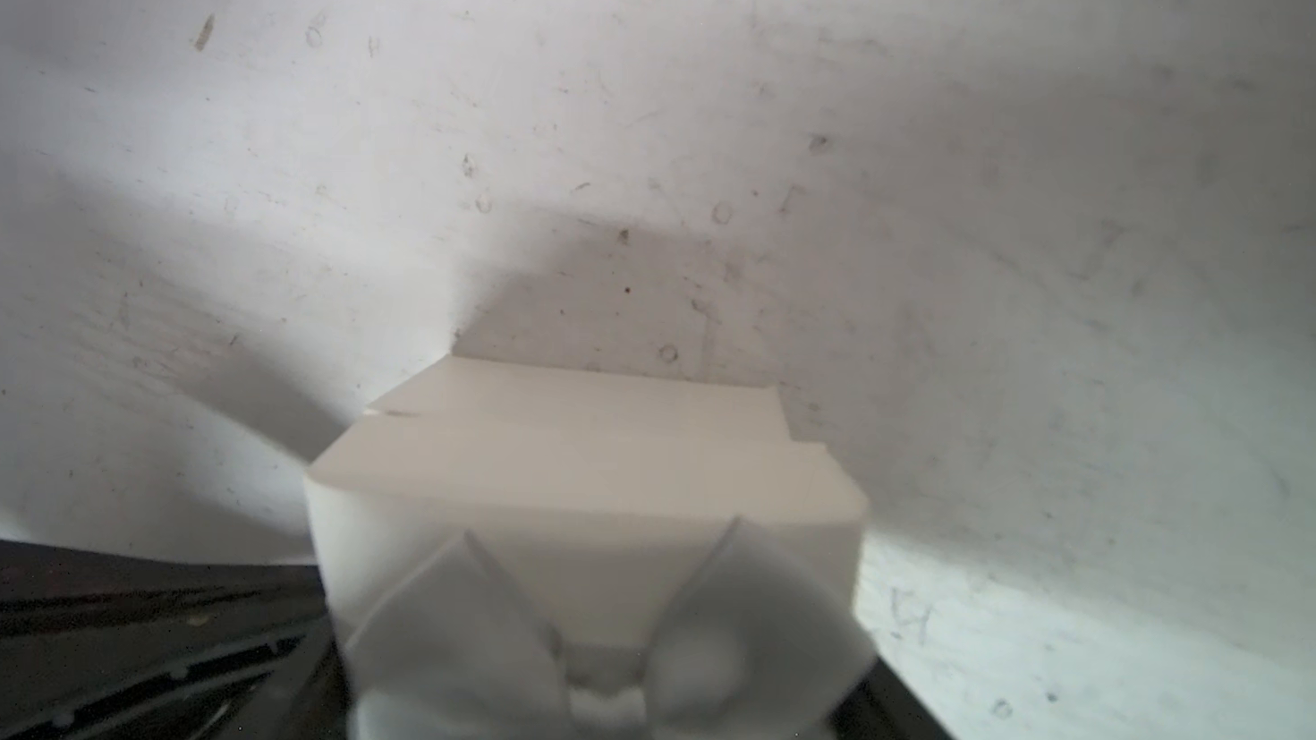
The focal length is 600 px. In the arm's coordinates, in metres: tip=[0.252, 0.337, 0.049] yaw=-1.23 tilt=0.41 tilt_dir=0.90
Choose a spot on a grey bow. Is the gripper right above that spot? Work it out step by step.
Grey bow: at (751, 659)
Where the gripper would land: (588, 627)
Gap right in the image: about 0.023 m
Gap up in the image: about 0.013 m (measured parallel to the ground, though from here the point appears below the landing spot)
Image right, in the arm's axes = (cos(yaw), sin(yaw)) = (cos(-1.23), sin(-1.23)) = (0.334, -0.942)
Image up, in the arm's axes = (-sin(yaw), cos(yaw)) = (0.942, 0.334)
Move = gap right * image right + gap up * image up = 0.023 * (0.334, -0.942) + 0.013 * (0.942, 0.334) = (0.020, -0.017) m
Target = tip + move = (0.252, 0.337) + (0.020, -0.017) = (0.272, 0.320) m
Distance to move = sqrt(0.020^2 + (-0.017)^2) = 0.026 m
Lined up (within 0.02 m)? 0.026 >= 0.02, so no
